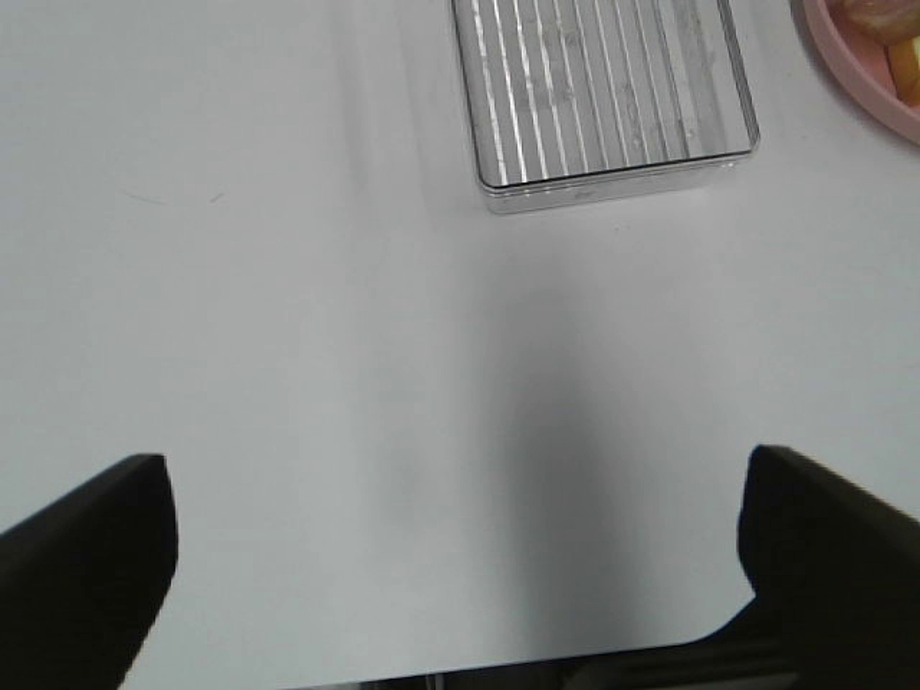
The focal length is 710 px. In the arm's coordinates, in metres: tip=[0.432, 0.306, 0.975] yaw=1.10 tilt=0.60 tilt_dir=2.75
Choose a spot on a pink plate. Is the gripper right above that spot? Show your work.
Pink plate: pixel (863, 59)
Going straight down, the gripper lands at: (469, 488)
Gap right in the picture ≈ 0.211 m
Gap up in the picture ≈ 0.229 m
Picture right, in the arm's axes = (cos(yaw), sin(yaw)) = (cos(1.10), sin(1.10)) = (0.454, 0.891)
Picture up, in the arm's axes = (-sin(yaw), cos(yaw)) = (-0.891, 0.454)
Move = gap right · picture right + gap up · picture up = 0.211 · (0.454, 0.891) + 0.229 · (-0.891, 0.454) = (-0.108, 0.292) m
Goal = tip + move = (0.432, 0.306) + (-0.108, 0.292) = (0.324, 0.598) m
Length of the move = √((-0.108)² + 0.292²) = 0.311 m
Lined up (within 0.02 m)? 0.311 ≥ 0.02, so no
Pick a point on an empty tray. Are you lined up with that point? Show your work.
Empty tray: pixel (605, 101)
Going straight down, the gripper lands at: (469, 488)
Gap right in the picture ≈ 0.074 m
Gap up in the picture ≈ 0.209 m
Picture right, in the arm's axes = (cos(yaw), sin(yaw)) = (cos(1.10), sin(1.10)) = (0.454, 0.891)
Picture up, in the arm's axes = (-sin(yaw), cos(yaw)) = (-0.891, 0.454)
Move = gap right · picture right + gap up · picture up = 0.074 · (0.454, 0.891) + 0.209 · (-0.891, 0.454) = (-0.153, 0.161) m
Goal = tip + move = (0.432, 0.306) + (-0.153, 0.161) = (0.279, 0.467) m
Length of the move = √((-0.153)² + 0.161²) = 0.222 m
Lined up (within 0.02 m)? 0.222 ≥ 0.02, so no
